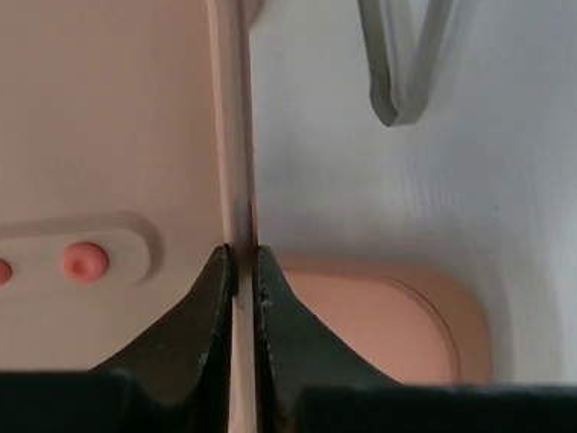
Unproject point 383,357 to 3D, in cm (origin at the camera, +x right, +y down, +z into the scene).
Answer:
(4.4, 6.6, 28.9)

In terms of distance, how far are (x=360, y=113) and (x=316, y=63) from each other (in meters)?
0.043

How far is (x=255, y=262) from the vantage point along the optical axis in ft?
0.436

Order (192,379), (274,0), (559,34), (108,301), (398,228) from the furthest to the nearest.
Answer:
(274,0) → (398,228) → (559,34) → (108,301) → (192,379)

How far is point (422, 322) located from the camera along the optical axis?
10.74 inches

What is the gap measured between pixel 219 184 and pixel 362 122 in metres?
0.213

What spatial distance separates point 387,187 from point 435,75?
6.5 cm

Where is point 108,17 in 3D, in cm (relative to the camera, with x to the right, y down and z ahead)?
(-3.6, -4.0, 11.5)

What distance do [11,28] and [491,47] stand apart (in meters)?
0.234

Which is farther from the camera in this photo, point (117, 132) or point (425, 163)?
point (425, 163)

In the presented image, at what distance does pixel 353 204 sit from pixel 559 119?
119 mm

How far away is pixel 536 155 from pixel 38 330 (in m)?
0.227

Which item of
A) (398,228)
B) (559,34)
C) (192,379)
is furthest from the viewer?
(398,228)

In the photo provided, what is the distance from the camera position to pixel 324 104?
13.83 inches

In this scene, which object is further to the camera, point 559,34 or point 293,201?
point 293,201

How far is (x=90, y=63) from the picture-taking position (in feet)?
0.391

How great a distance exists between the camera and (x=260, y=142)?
38.6cm

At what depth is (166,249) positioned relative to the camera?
0.471ft

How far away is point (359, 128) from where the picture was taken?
338mm

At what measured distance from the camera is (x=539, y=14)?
10.62 inches

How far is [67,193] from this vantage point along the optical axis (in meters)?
0.133

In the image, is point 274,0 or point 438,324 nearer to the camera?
point 438,324

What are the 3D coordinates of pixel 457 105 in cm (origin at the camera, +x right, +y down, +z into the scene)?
(8.5, -5.6, 29.9)
